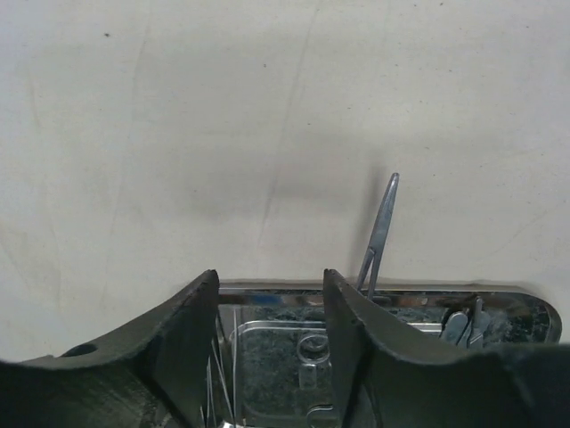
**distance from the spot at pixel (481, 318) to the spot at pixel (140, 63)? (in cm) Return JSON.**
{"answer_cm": 24.6}

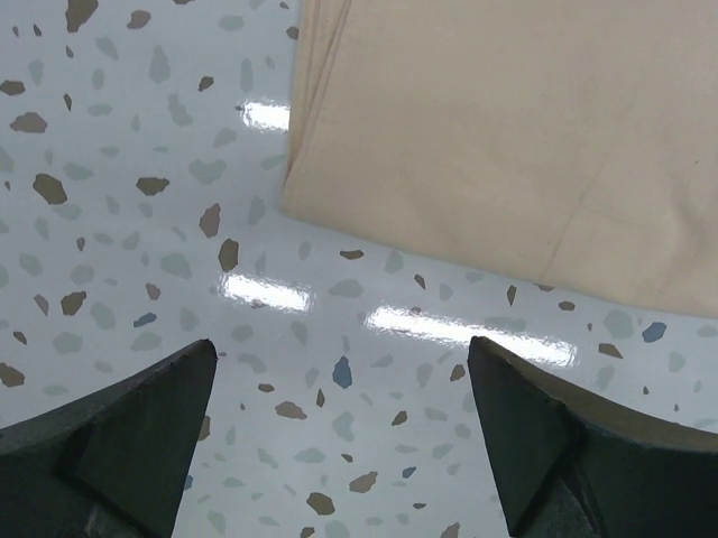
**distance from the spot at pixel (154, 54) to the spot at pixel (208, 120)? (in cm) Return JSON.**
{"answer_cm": 4.5}

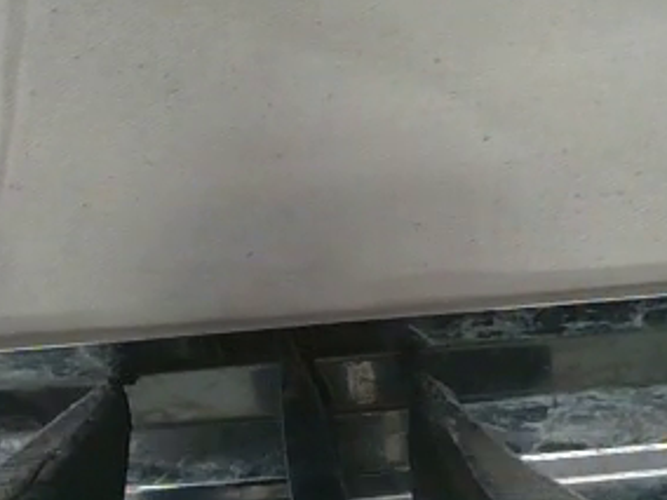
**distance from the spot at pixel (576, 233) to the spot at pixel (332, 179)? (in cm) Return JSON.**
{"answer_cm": 4.1}

